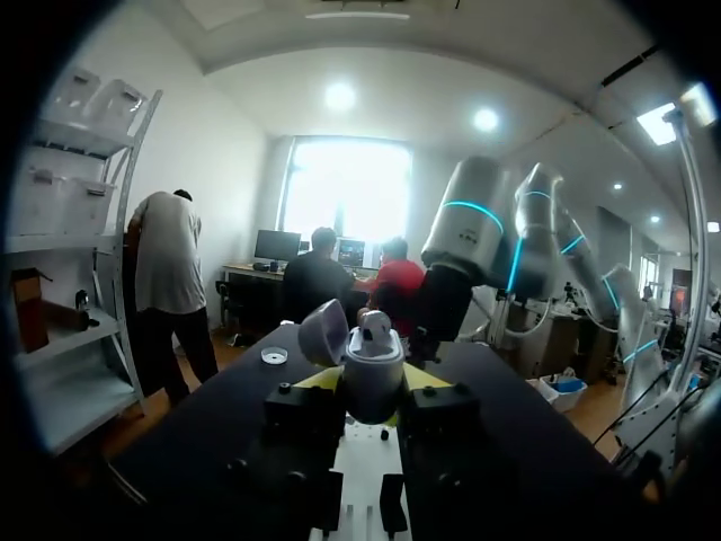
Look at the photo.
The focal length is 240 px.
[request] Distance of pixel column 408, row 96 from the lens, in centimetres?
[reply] The camera is 178 centimetres from pixel column 408, row 96.
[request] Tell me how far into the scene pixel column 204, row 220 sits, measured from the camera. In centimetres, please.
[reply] It's roughly 183 centimetres from the lens.
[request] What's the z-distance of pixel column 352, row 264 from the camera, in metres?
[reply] About 2.73 metres from the camera.
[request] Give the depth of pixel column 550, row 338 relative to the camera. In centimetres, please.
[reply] Somewhere near 134 centimetres.
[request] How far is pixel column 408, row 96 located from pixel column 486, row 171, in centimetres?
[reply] Straight line: 218 centimetres.
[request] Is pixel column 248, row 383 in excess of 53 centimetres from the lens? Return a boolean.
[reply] false
